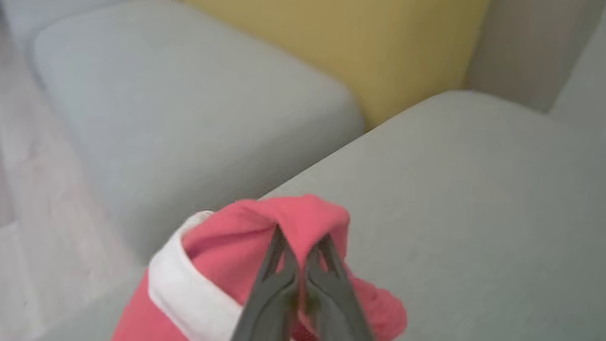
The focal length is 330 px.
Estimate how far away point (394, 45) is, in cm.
68.4
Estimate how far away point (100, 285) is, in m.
0.831
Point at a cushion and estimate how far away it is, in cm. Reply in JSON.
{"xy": [202, 116], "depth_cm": 67.1}
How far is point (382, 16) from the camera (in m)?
0.667
